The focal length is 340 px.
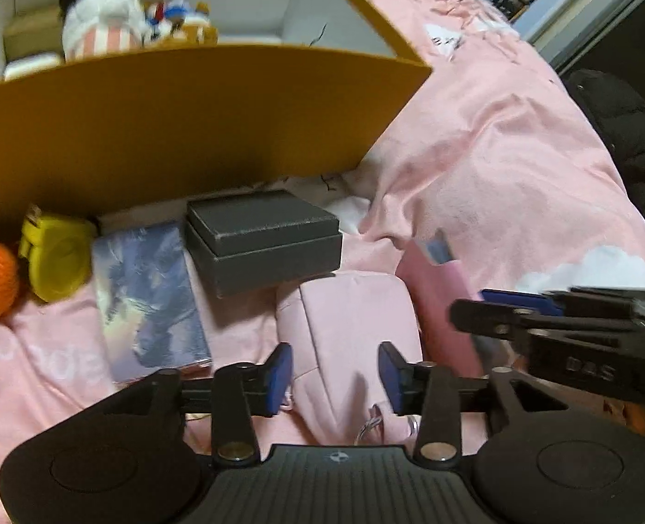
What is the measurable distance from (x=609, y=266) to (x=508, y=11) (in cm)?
470.6

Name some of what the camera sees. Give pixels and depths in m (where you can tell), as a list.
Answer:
- soft pink pouch [350,315]
- wrapped book [148,293]: 0.171 m
- black lidded box [263,241]: 0.172 m

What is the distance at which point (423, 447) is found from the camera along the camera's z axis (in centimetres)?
5.9

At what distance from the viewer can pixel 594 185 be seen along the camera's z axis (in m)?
0.250

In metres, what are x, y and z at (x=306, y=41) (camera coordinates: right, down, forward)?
(-0.018, -0.222, 0.297)

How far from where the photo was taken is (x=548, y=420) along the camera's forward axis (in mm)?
58

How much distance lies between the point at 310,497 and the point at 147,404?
5.2cm

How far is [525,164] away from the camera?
0.825 feet

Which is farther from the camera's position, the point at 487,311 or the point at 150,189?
the point at 150,189

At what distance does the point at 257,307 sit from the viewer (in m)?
0.208

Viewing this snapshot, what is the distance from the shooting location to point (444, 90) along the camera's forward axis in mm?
283

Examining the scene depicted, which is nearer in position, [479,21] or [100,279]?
[100,279]

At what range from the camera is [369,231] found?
0.911 feet

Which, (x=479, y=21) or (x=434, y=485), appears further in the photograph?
(x=479, y=21)

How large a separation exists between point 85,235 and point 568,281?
1.085ft

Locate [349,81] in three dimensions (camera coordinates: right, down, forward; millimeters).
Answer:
(14, -103, 177)

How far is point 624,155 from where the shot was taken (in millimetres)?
478

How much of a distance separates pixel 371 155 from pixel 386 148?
1.4 cm
